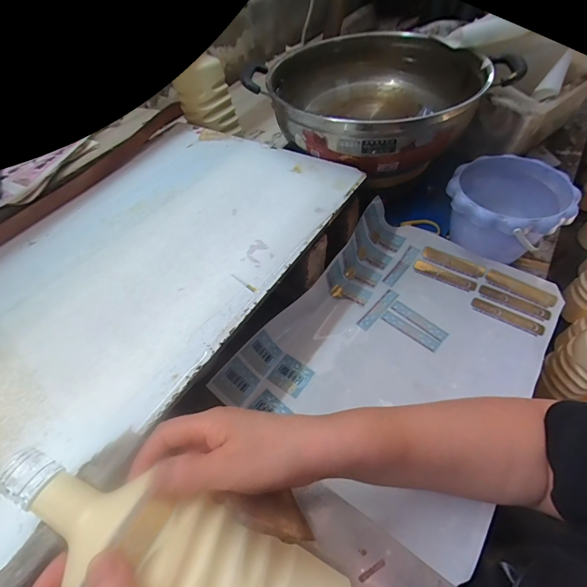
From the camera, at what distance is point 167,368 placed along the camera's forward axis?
0.326m

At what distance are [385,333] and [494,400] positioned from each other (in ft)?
0.569

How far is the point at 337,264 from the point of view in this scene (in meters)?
0.499

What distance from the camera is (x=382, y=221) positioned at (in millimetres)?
567

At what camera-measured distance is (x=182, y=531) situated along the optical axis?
0.731 ft

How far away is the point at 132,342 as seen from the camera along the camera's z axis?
0.350 metres

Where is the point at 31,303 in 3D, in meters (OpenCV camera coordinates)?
(-0.310, 0.012, 0.400)

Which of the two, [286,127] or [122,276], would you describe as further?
[286,127]

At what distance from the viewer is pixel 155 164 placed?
21.40 inches

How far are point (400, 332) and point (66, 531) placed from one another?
1.305 feet

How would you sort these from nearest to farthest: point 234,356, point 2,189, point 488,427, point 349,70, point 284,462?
point 284,462, point 488,427, point 234,356, point 2,189, point 349,70

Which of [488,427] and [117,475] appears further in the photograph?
[488,427]

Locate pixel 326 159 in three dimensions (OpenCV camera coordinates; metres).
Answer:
(0.047, -0.194, 0.489)

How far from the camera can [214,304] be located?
362 millimetres

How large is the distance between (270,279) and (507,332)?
13.05 inches

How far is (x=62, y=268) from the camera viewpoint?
43.3 cm

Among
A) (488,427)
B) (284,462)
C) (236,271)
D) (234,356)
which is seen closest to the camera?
(284,462)

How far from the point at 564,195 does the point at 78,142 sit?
2.440 ft

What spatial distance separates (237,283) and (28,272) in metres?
0.283

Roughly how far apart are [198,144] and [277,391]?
0.423 m

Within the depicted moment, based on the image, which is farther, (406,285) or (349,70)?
(349,70)

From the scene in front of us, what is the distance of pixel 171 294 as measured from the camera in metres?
0.382

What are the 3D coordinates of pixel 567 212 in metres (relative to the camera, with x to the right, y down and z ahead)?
(0.344, -0.101, 0.425)
